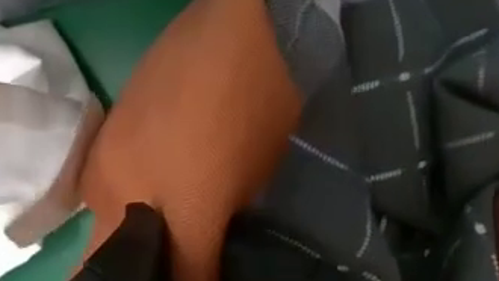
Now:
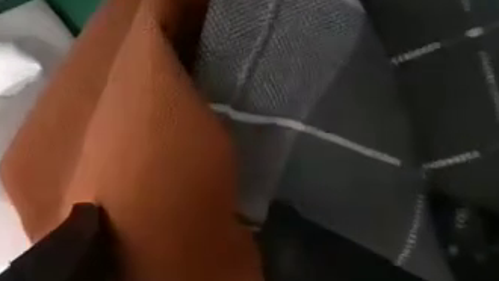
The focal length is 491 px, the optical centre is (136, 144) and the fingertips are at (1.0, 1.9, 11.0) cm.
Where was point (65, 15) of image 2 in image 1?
[68, 37]
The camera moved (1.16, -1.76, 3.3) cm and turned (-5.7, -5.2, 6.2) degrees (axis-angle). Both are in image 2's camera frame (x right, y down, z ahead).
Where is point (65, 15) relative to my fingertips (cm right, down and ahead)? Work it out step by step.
Same point in image 1: (68, 37)
Lens distortion: small
Corrected for the turn = (68, 37) rotated by (5.7, 5.2, -6.2) degrees = (98, -8)
Parallax in x = 98 − 65 = 33 px
Pixels from centre = 98 − 136 = -38 px
Depth = (focal length × move right − pixels from centre × move ahead) ÷ parallax = (491 × 1.16 − (-38) × 3.3) ÷ 33 = (569.56 − (-125.4)) ÷ 33 = 694.96 ÷ 33 = 21.1 cm
Right of the camera = (x − centre x) × depth ÷ focal length = (65 − 136) × 21.1 ÷ 491 = -3.1 cm
Down from the camera = (y − centre y) × depth ÷ focal length = (15 − 144) × 21.1 ÷ 491 = -5.5 cm
Offset = (right, down, depth) − fingertips = (-3.1, -5.5, 21.1) − (1.0, 1.9, 11.0) = (-4.1, -7.4, 10.1) cm
Between the fingers? no
